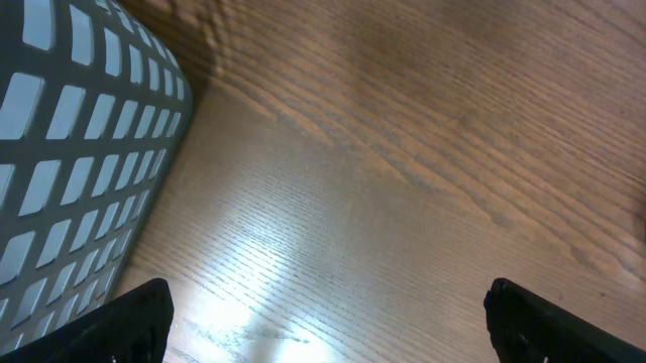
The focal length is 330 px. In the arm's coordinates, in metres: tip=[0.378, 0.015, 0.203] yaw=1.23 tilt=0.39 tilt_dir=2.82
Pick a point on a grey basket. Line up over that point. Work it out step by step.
Grey basket: pixel (97, 105)
Where the gripper would land: (326, 202)
Gap right in the image ≈ -0.109 m
Gap up in the image ≈ 0.065 m
Image right, in the arm's axes = (cos(yaw), sin(yaw)) = (cos(1.23), sin(1.23)) = (0.334, 0.942)
Image up, in the arm's axes = (-sin(yaw), cos(yaw)) = (-0.942, 0.334)
Move = gap right × image right + gap up × image up = -0.109 × (0.334, 0.942) + 0.065 × (-0.942, 0.334) = (-0.098, -0.081) m
Goal = tip + move = (0.378, 0.015) + (-0.098, -0.081) = (0.280, -0.066) m
Length of the move = √((-0.098)² + (-0.081)²) = 0.127 m
Lined up already (within 0.02 m)? 0.127 ≥ 0.02, so no
